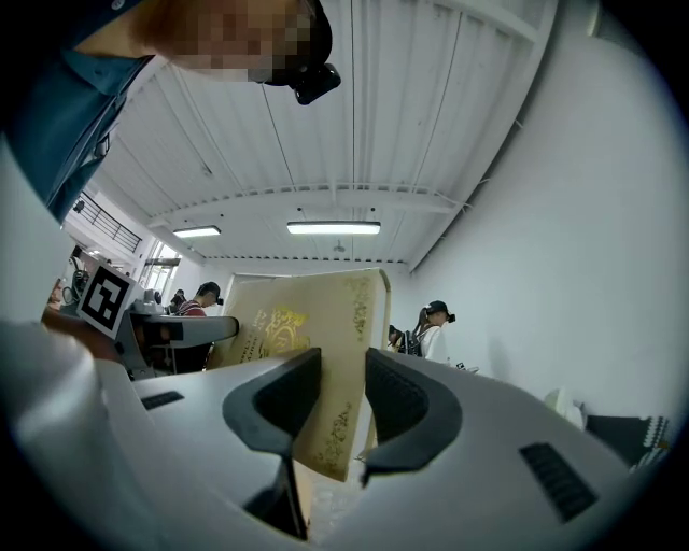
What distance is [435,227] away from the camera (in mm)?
2182

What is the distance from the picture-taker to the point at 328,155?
1.329 metres

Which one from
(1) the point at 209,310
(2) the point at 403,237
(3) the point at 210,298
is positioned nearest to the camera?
(3) the point at 210,298

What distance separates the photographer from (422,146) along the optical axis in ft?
3.934

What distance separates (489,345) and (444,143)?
1.962 metres

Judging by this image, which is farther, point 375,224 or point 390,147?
point 375,224

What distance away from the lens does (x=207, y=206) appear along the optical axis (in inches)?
73.85

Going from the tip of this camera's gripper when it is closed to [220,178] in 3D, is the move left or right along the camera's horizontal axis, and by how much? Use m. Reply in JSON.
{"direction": "left", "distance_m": 1.542}

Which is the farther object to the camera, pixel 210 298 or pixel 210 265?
pixel 210 265

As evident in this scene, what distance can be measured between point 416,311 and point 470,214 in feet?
7.292

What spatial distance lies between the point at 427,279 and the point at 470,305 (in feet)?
4.031

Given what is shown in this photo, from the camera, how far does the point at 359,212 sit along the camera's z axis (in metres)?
2.145

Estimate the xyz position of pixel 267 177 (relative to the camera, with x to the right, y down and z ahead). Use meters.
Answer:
(-0.902, -1.112, 1.602)

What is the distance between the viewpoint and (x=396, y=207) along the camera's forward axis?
1.753m

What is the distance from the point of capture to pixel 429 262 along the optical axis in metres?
2.756

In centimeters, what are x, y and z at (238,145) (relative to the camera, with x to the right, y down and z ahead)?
(-107.2, -127.7, 119.4)

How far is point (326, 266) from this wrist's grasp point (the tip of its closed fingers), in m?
3.559

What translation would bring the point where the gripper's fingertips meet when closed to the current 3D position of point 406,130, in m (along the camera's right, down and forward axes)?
(0.520, -1.281, 0.976)

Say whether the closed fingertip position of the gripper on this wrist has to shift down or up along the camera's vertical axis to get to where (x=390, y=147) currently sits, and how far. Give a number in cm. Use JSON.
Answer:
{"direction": "up", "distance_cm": 121.9}

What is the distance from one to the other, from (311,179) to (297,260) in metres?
2.284

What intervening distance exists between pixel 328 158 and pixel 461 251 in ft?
6.129

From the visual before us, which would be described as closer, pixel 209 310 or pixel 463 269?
pixel 463 269

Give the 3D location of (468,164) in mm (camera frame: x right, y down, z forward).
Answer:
(1243, -1120, 1238)

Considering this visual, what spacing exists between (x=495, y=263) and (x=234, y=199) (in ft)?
10.377

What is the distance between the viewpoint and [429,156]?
50.39 inches

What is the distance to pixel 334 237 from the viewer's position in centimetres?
276.9

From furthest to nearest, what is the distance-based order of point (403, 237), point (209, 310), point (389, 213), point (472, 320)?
point (209, 310), point (403, 237), point (389, 213), point (472, 320)
